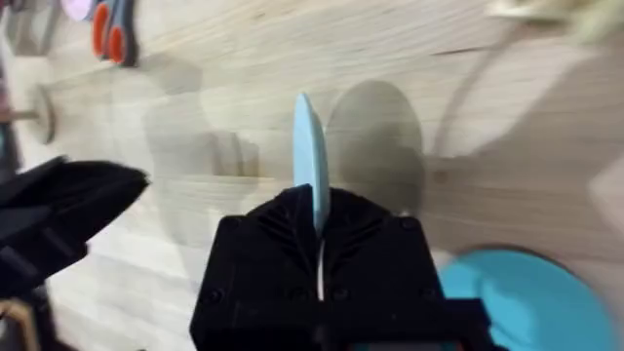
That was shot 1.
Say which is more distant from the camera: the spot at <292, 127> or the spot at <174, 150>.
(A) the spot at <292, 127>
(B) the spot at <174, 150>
(B) the spot at <174, 150>

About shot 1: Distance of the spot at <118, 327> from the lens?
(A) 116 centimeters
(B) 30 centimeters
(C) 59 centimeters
(C) 59 centimeters

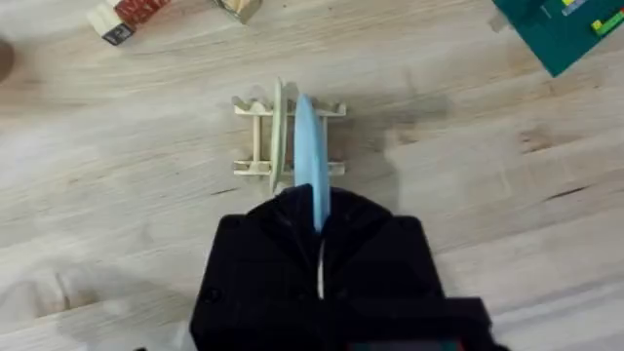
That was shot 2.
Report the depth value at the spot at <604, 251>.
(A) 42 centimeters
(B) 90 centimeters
(A) 42 centimeters

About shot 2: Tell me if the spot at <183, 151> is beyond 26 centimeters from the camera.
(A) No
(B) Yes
(B) Yes

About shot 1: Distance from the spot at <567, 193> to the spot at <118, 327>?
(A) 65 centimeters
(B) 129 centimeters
(A) 65 centimeters

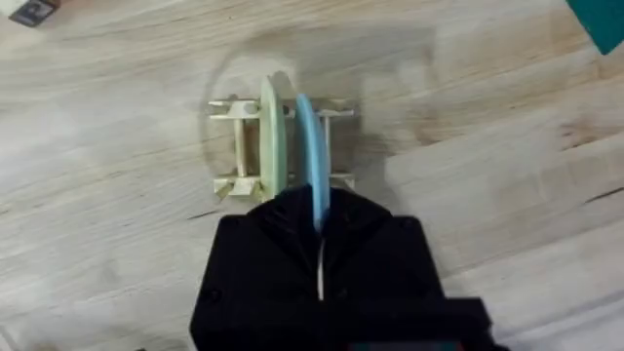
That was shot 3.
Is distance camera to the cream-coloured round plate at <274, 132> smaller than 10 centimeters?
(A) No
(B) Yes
(A) No

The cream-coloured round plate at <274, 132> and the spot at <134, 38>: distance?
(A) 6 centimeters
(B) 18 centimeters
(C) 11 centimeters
(B) 18 centimeters

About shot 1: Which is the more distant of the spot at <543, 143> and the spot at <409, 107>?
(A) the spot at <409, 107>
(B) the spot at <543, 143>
(A) the spot at <409, 107>

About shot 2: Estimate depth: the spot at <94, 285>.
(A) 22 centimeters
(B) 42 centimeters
(B) 42 centimeters

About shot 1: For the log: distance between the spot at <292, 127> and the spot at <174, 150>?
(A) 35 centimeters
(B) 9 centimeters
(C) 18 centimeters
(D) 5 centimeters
(C) 18 centimeters

